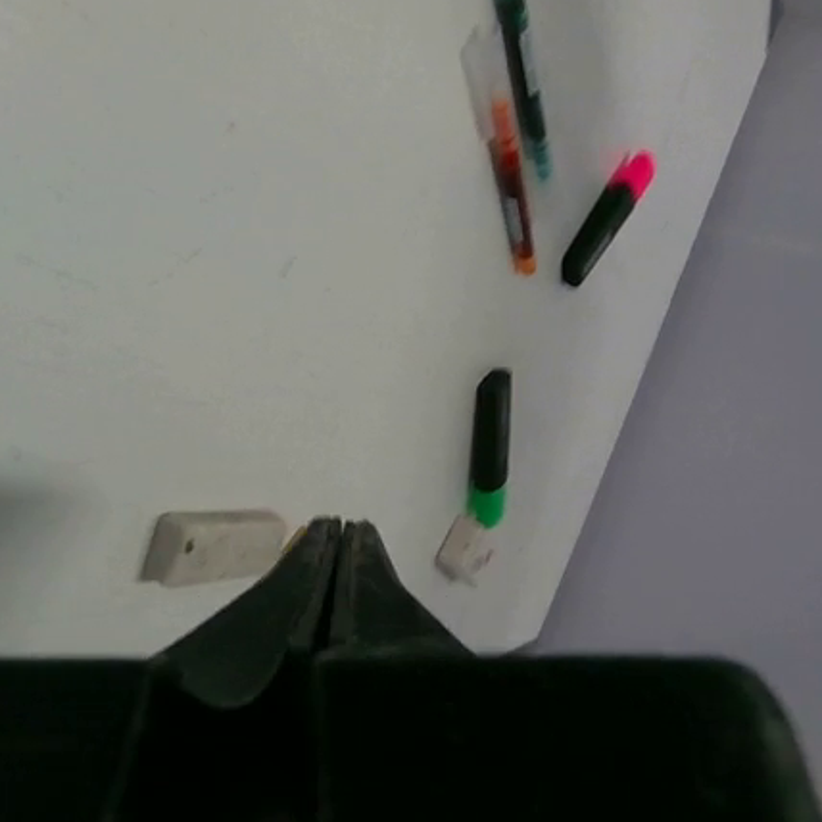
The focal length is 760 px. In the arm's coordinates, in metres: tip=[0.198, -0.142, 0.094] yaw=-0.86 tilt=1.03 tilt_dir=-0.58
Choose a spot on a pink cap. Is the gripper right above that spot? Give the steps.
Pink cap: at (634, 173)
Spot straight below the gripper: (70, 414)
Gap right in the picture ~ 0.410 m
Gap up in the picture ~ -0.044 m, ignoring height (the point only appears above the landing spot because of the viewpoint)
Picture right, in the arm's axes = (cos(yaw), sin(yaw)) = (cos(-0.86), sin(-0.86)) = (0.652, -0.758)
Picture up, in the arm's axes = (-sin(yaw), cos(yaw)) = (0.758, 0.652)
Move = gap right * picture right + gap up * picture up = 0.410 * (0.652, -0.758) + (-0.044) * (0.758, 0.652) = (0.234, -0.339) m
Goal = tip + move = (0.198, -0.142) + (0.234, -0.339) = (0.432, -0.481) m
Length of the move = sqrt(0.234**2 + (-0.339)**2) = 0.412 m
Lined up (within 0.02 m)? 0.412 >= 0.02, so no
